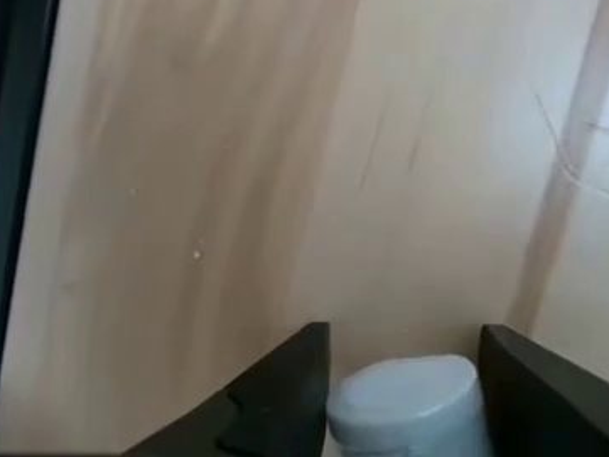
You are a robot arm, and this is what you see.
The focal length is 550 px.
> Relative to my fingertips, how far to the side is the white cap?
0.3 centimetres to the left.
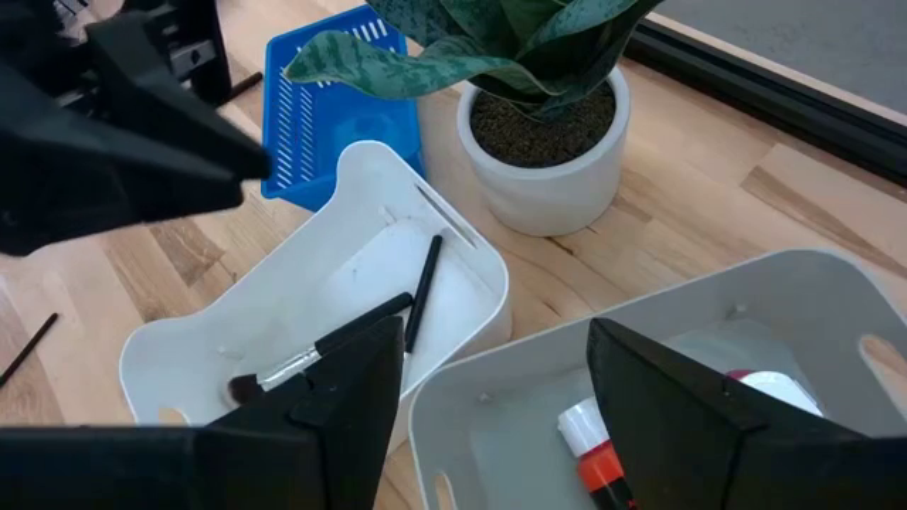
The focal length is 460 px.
> Relative to my fingertips, how far to the side is the grey tray at pixel (x=794, y=306)?
15.2 centimetres to the right.
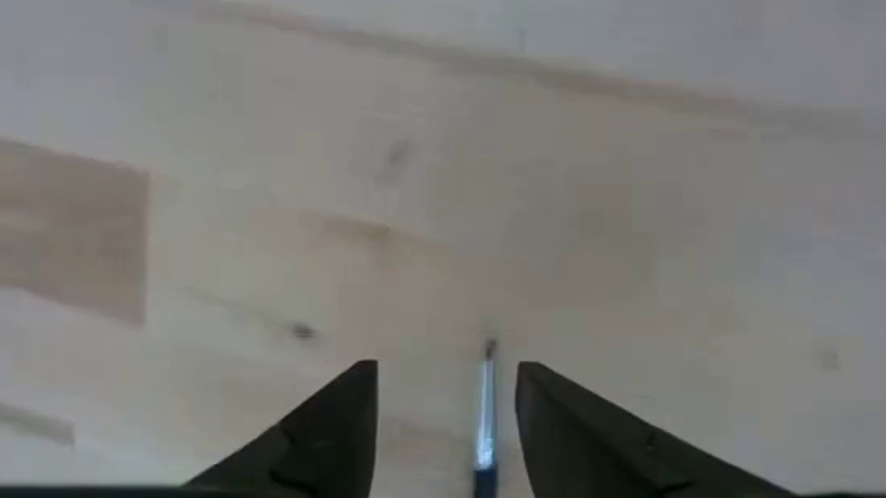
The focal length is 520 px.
> Relative to my fingertips, how far to the side is the thin dark paintbrush at pixel (x=484, y=435)?
1.3 centimetres to the right.
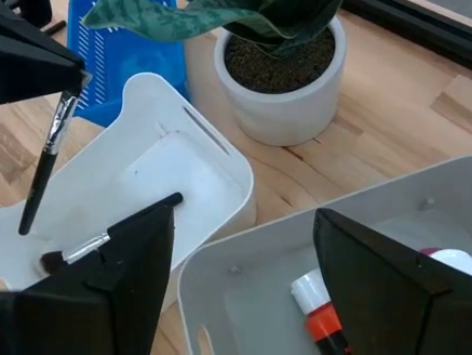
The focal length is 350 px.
> Relative to my fingertips, how far to the side is the silver ferrule at pixel (x=68, y=103)?
7.8 centimetres to the left.
